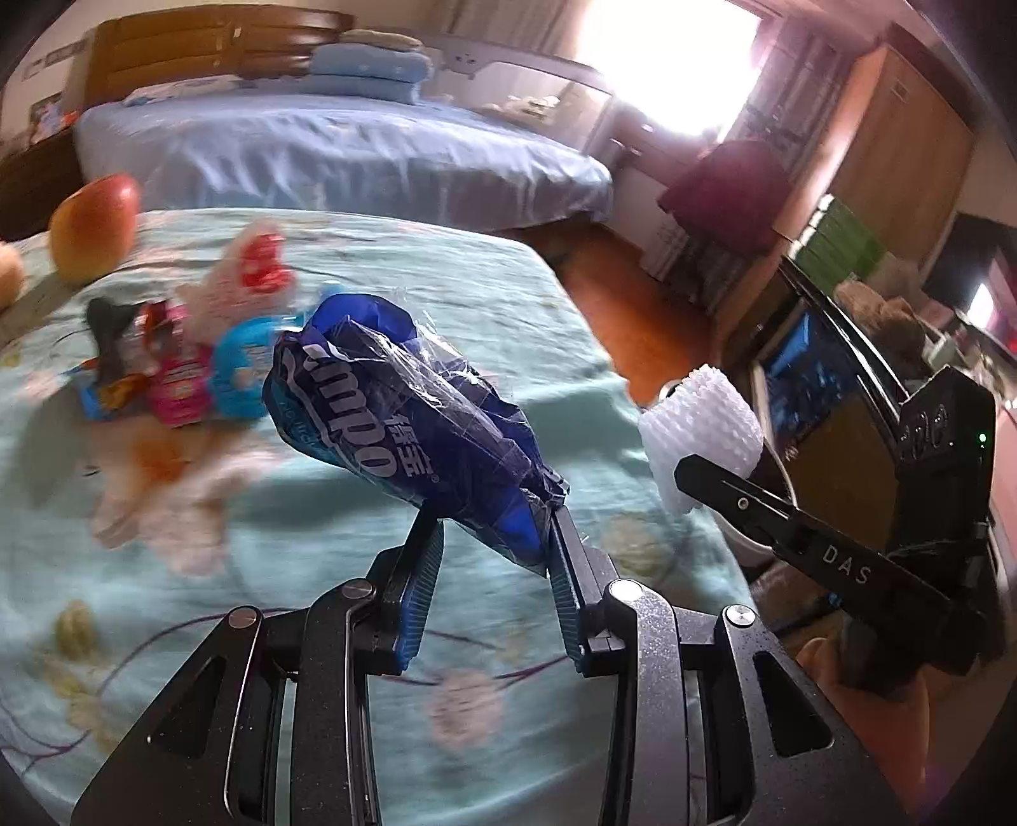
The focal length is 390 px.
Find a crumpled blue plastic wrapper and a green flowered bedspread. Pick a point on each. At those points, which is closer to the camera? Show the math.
Crumpled blue plastic wrapper: at (407, 413), depth ≈ 9.2 cm
Green flowered bedspread: at (191, 541), depth ≈ 11.8 cm
Compare the depths: 9.2 < 11.8
Closer to the camera: crumpled blue plastic wrapper
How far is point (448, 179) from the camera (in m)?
0.641
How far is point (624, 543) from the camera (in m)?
0.190
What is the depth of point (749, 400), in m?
0.911
